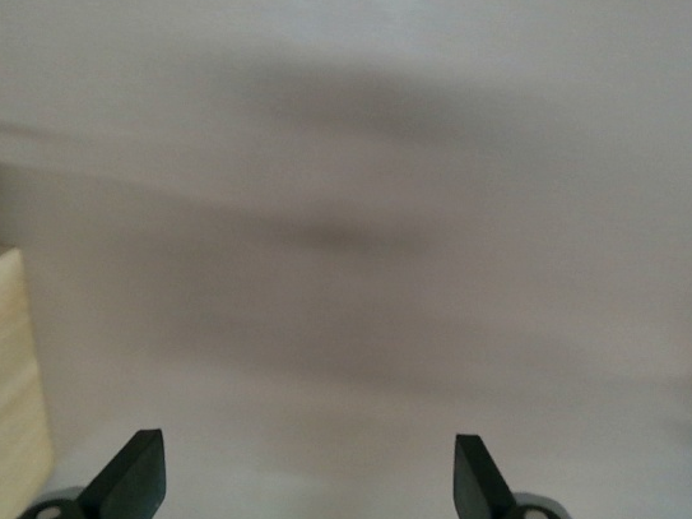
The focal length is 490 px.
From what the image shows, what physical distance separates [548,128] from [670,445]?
0.347 meters

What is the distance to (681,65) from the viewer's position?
33.2 centimetres

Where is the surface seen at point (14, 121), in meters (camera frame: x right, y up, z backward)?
(-0.244, 0.101, -0.360)

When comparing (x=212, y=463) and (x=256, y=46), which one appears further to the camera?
(x=212, y=463)

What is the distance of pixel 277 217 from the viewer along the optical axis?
38.5cm

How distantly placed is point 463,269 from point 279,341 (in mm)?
169

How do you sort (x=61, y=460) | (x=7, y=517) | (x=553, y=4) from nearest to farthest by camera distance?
(x=553, y=4) → (x=7, y=517) → (x=61, y=460)

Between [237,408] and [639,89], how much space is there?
422 mm

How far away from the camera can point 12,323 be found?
0.409m

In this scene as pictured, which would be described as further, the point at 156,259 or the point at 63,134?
the point at 156,259

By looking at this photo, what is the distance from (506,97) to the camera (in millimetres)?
344

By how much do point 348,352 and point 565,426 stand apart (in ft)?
0.732

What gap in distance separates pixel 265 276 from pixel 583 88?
10.78 inches

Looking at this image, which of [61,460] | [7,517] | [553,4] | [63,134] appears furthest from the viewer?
[61,460]

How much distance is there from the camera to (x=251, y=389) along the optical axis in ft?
1.502

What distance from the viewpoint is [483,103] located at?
34.6 centimetres

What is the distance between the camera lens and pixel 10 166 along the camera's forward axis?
0.374 meters

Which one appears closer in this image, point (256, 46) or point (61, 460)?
point (256, 46)

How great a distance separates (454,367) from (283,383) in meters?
0.156

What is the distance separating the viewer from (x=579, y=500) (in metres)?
0.509

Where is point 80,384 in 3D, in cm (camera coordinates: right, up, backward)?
(-25.0, -11.8, -46.1)

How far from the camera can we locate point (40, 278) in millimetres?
415

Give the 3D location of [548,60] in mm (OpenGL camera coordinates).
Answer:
(137, 135, -333)
